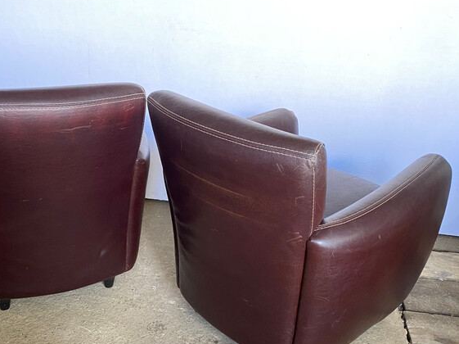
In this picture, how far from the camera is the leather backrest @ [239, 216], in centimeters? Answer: 153.1 cm
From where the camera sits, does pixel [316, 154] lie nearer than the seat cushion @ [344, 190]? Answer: yes
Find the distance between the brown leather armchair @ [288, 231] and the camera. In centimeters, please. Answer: 146.1 cm
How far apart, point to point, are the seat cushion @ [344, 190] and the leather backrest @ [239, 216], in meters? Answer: 0.576 m
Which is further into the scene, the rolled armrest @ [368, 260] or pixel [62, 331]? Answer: pixel [62, 331]
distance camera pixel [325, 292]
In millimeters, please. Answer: 1517 mm
